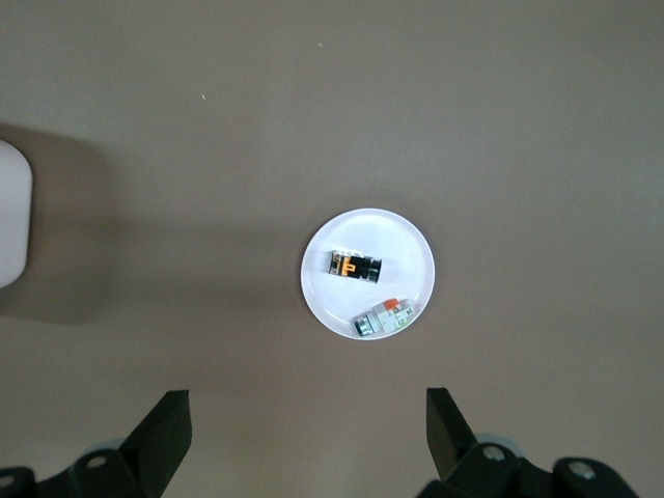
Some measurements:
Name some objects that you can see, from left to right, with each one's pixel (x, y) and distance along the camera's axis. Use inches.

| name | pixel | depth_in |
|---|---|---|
| white plastic object | [16, 174] | 19.3 |
| white plastic object | [390, 315] | 21.4 |
| white round plate | [408, 271] | 22.2 |

